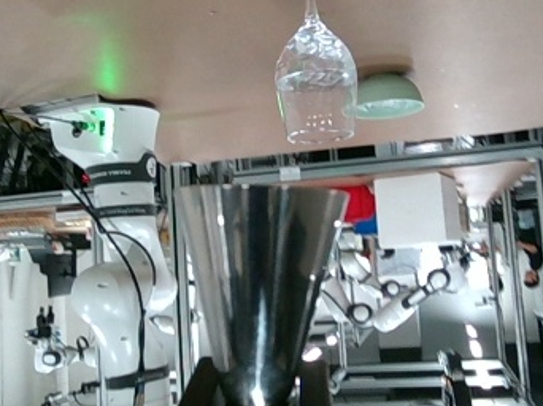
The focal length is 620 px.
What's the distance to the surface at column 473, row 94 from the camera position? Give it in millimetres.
1247 mm
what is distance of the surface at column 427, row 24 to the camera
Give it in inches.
32.9 in
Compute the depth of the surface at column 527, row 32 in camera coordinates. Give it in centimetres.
88.8 cm
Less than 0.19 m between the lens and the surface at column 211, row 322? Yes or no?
yes
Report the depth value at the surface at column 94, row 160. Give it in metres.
1.129 m
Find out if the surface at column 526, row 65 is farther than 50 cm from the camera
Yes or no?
yes
